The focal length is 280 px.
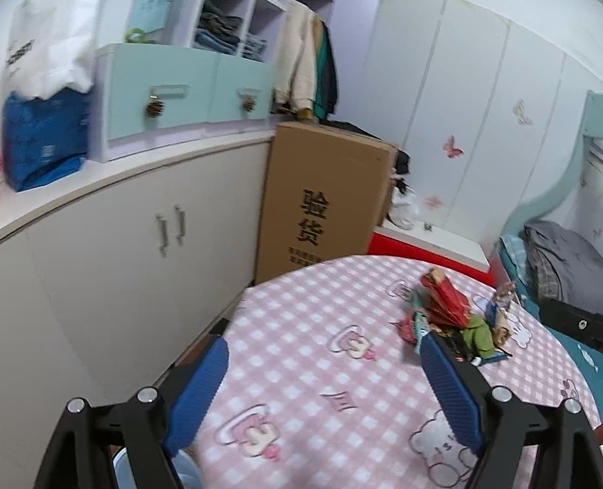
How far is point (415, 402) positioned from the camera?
23.0 centimetres

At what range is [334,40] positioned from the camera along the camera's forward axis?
125.6 centimetres

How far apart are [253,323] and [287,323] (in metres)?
0.038

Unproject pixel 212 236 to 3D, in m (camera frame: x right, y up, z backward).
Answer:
(-0.301, 0.030, -0.908)

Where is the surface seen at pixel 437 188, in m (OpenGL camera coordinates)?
(0.791, 0.343, -1.483)

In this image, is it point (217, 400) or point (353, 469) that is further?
point (217, 400)

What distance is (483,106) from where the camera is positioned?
1171 mm

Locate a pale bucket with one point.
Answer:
(184, 480)

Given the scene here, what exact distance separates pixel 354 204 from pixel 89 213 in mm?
835

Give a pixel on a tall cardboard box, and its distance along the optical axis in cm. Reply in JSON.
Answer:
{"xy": [320, 205], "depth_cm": 104.1}

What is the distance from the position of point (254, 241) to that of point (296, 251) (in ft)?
0.656

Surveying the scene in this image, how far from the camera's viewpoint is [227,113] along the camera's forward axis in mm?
869

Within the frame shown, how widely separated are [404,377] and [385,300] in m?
0.129

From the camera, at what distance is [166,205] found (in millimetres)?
658

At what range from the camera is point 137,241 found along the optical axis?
597 mm

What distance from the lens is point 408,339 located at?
30.3 cm

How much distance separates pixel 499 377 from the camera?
26.0 cm

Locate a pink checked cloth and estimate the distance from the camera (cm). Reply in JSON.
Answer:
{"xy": [320, 367], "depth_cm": 26.0}

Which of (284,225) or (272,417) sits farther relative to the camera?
(284,225)

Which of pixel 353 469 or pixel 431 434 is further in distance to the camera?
pixel 431 434
